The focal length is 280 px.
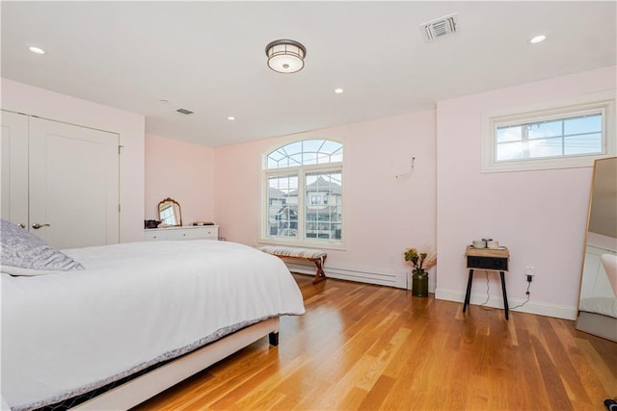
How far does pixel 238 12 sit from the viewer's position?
200 centimetres

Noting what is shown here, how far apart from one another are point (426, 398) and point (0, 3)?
3787 millimetres

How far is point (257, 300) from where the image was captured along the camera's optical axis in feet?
6.73

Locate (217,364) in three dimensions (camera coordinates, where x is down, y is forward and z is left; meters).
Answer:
(1.16, 2.05, 0.66)

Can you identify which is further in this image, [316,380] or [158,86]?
[158,86]

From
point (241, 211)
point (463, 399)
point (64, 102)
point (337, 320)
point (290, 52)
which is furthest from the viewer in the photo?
point (241, 211)

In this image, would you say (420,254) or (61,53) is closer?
(61,53)

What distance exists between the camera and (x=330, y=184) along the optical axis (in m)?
4.91

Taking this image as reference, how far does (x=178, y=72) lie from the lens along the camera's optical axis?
2.88 meters

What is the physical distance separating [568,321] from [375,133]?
3.20 meters

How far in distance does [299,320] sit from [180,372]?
1400 millimetres

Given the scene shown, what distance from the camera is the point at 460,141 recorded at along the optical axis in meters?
3.53

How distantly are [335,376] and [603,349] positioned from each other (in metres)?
2.21

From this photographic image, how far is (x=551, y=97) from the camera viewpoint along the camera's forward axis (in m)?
3.02

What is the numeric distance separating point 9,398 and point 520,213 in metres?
4.15

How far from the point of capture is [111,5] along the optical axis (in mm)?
1926

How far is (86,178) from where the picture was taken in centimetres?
361

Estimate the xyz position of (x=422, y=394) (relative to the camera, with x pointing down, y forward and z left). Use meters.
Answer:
(1.15, 1.71, -0.70)

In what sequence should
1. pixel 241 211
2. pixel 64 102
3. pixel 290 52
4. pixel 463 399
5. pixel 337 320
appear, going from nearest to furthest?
pixel 463 399
pixel 290 52
pixel 337 320
pixel 64 102
pixel 241 211

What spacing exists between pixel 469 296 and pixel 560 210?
1.33 metres

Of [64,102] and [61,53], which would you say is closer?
[61,53]

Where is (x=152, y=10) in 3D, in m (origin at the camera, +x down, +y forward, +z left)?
(-1.37, 1.97, 1.09)

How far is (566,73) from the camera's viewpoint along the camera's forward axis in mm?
2910
